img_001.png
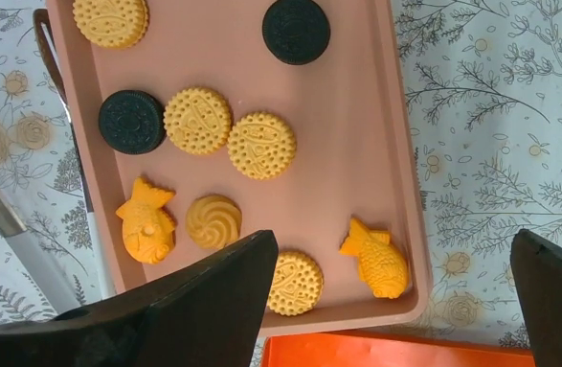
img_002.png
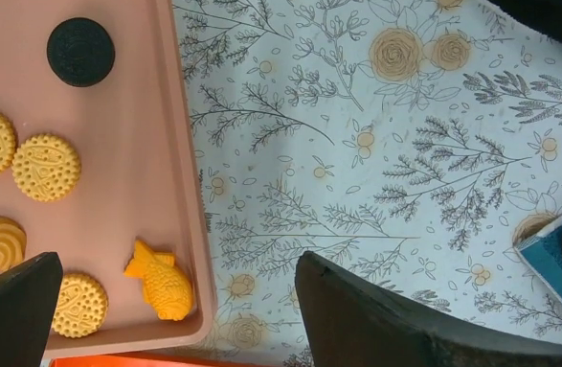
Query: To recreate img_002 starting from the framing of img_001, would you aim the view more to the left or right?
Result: right
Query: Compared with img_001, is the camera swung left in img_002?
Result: no
